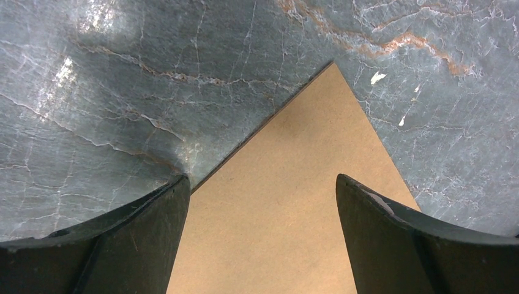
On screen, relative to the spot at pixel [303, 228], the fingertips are higher.
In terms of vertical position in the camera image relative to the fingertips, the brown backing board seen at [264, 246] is further down.
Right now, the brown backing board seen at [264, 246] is 0.08m from the gripper tips.
